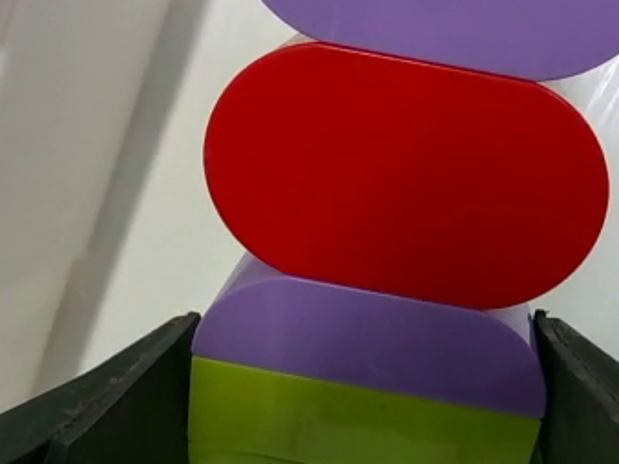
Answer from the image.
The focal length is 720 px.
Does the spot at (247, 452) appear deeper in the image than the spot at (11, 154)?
no
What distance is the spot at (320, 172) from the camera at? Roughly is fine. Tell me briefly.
The spot at (320, 172) sits about 4 inches away.
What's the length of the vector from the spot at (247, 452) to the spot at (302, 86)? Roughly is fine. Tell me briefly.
I get 3 inches.
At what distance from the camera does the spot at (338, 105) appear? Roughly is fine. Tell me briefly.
The depth is 4 inches.
